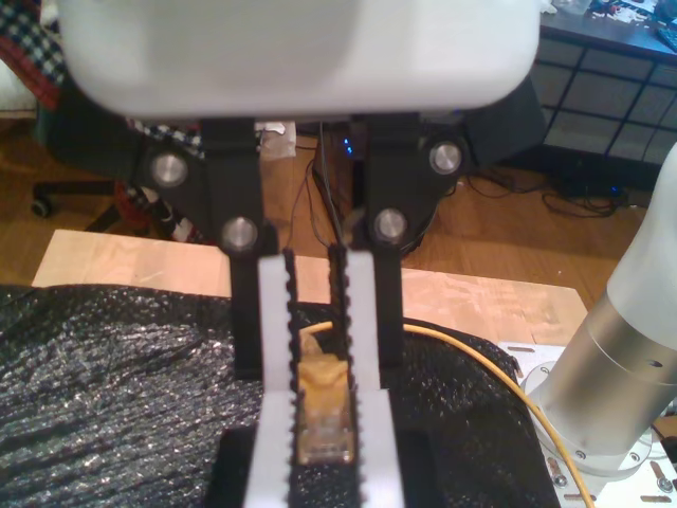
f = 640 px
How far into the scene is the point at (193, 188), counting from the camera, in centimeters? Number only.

13.3

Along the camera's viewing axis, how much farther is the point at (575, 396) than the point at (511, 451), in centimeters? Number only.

7.3

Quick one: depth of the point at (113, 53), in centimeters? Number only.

10.6

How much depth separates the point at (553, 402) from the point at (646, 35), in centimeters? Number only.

107.7

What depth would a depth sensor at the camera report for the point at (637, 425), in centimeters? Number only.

54.7

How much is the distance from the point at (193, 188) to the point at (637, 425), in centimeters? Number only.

52.3

